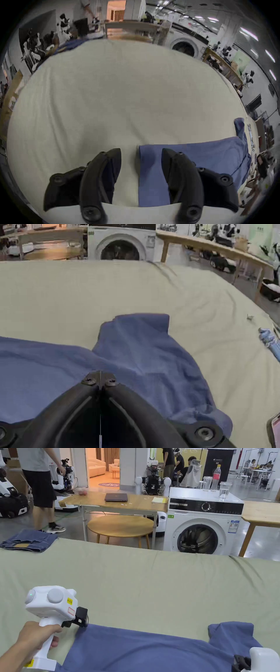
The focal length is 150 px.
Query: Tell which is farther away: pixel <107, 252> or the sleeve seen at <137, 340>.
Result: pixel <107, 252>
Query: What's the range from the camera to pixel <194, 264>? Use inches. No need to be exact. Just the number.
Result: 141
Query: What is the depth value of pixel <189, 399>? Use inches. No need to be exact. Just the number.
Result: 9
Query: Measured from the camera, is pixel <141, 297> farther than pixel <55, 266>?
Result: no
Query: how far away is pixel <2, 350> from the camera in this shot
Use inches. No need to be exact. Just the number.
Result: 8
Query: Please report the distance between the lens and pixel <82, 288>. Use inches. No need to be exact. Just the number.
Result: 18
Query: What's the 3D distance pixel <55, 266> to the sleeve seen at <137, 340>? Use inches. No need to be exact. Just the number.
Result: 24
